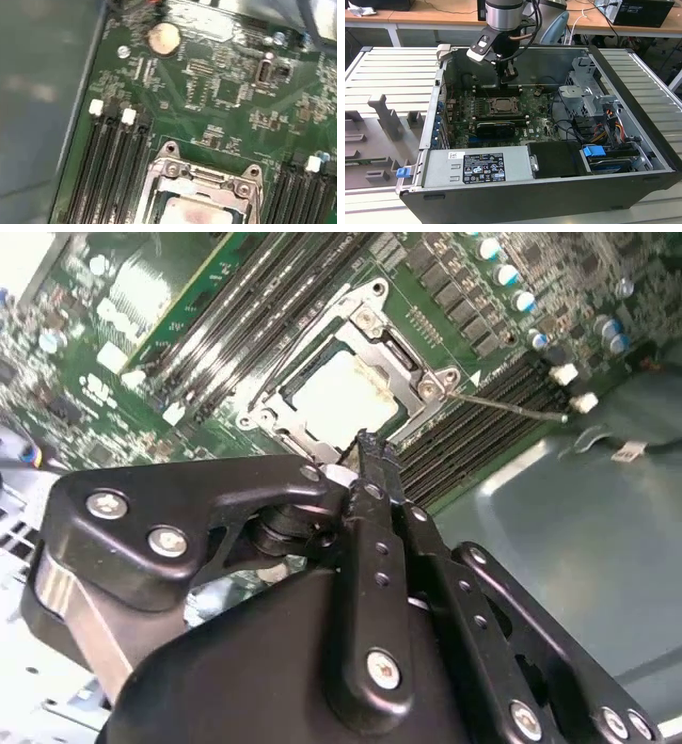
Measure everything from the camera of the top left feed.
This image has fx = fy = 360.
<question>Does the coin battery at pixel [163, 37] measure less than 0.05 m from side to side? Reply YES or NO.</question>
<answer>YES</answer>
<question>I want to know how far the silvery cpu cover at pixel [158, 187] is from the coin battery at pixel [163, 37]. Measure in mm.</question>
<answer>Around 94 mm</answer>
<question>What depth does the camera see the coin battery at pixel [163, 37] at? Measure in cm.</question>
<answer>Around 22.7 cm</answer>
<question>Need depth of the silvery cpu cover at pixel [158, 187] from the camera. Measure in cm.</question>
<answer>Around 22.5 cm</answer>
